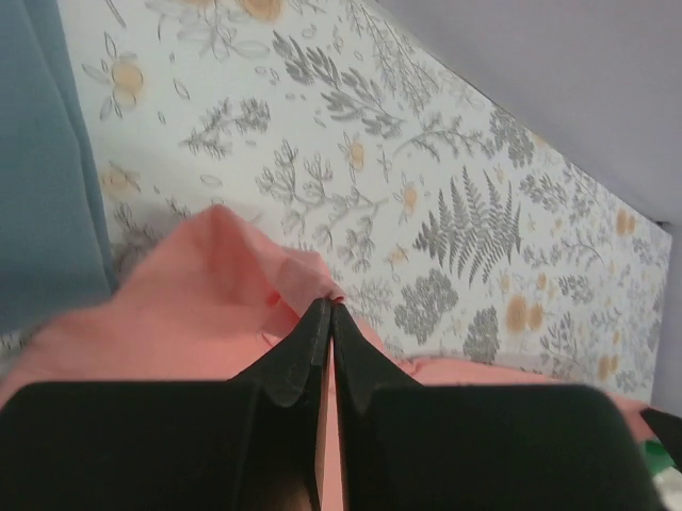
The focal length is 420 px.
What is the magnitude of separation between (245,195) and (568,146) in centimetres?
38.8

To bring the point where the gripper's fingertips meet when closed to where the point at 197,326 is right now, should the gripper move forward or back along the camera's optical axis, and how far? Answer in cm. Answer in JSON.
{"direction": "forward", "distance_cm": 6.0}

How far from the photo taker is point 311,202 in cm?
25.2

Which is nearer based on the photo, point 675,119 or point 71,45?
point 71,45

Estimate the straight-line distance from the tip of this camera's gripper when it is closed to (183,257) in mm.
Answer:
90

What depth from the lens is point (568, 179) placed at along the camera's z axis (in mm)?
463

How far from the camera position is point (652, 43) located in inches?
11.36

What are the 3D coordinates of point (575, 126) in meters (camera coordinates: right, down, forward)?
(0.246, -0.135, 0.418)

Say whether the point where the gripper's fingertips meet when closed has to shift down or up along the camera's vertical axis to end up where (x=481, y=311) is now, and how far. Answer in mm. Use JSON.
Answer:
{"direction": "down", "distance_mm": 28}

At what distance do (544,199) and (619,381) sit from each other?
0.37m

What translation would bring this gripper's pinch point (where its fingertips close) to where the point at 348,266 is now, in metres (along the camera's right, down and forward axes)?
(0.012, -0.013, 0.124)

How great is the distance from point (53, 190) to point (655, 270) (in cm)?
83.3

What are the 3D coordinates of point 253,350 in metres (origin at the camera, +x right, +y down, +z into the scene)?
(-0.044, 0.050, 0.230)

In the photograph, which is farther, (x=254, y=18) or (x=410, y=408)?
(x=254, y=18)

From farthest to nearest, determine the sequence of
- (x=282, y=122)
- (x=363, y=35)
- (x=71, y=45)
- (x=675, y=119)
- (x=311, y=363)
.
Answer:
(x=675, y=119) > (x=363, y=35) > (x=282, y=122) > (x=71, y=45) > (x=311, y=363)

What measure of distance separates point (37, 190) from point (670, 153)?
0.57 m

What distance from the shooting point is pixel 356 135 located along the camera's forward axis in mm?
270

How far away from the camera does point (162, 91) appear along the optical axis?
7.70 inches

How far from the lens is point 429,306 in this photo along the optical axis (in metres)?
0.33

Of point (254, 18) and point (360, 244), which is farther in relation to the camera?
point (360, 244)

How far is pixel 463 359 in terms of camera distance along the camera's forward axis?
1.179 feet

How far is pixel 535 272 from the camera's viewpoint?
1.408ft

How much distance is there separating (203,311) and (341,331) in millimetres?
122

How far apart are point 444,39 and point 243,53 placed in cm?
17.9

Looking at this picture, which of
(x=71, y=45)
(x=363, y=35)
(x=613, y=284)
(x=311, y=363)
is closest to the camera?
(x=311, y=363)

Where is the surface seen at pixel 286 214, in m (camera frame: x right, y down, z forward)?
(-0.027, -0.026, 0.242)

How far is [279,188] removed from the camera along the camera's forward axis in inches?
9.38
